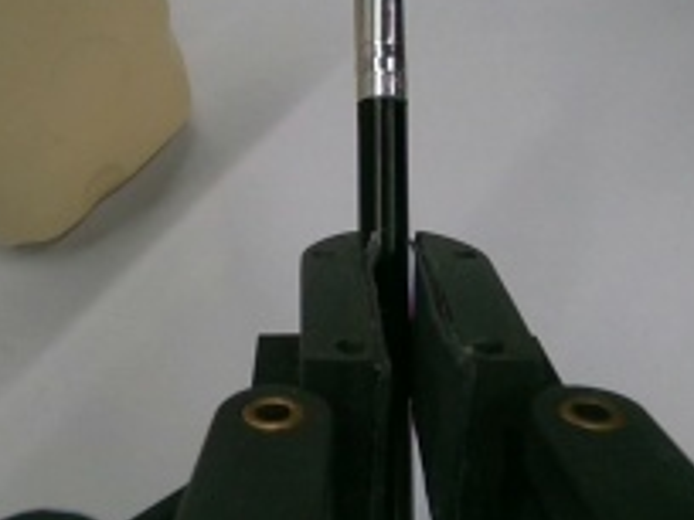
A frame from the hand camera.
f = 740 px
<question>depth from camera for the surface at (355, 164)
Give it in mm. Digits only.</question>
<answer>230</answer>
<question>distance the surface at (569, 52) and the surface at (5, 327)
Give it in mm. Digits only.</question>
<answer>200</answer>
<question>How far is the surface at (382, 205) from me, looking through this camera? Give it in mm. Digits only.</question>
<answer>92</answer>
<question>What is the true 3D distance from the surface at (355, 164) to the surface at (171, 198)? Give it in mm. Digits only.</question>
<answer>58</answer>
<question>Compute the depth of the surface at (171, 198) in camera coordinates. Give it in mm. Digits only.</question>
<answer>225</answer>
